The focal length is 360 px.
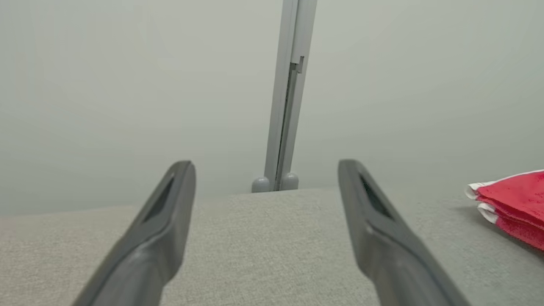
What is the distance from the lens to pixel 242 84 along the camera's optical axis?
2.320ft

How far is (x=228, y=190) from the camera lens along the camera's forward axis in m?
0.786

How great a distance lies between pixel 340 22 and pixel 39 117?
581 mm

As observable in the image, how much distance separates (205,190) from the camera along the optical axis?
2.493 ft

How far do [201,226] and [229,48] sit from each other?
0.391 m

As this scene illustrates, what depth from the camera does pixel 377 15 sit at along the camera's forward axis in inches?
29.25

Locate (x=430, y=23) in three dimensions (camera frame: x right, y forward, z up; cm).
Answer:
(35.0, 78.8, 28.9)

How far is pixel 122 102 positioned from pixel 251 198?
32.6 centimetres

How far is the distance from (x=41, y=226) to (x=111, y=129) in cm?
30.5

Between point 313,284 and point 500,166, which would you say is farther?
point 500,166

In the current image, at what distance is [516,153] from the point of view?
1052 millimetres

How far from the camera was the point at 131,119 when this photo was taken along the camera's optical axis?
0.655 meters

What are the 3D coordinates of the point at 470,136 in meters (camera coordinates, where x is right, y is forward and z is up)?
(0.537, 0.968, 0.045)

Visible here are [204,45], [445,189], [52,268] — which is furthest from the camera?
[204,45]

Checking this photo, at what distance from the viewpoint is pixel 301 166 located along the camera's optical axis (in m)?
0.849

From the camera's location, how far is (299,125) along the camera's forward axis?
80.0 cm

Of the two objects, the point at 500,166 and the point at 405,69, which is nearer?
the point at 405,69

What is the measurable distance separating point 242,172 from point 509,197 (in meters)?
0.500

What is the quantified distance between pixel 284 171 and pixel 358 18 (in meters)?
0.365

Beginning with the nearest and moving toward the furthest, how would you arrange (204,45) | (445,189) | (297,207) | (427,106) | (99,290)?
(99,290)
(297,207)
(445,189)
(204,45)
(427,106)

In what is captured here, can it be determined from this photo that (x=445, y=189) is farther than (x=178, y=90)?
No

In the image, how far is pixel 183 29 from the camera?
24.50 inches

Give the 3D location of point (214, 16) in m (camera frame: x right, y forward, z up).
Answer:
(-0.103, 0.634, 0.242)
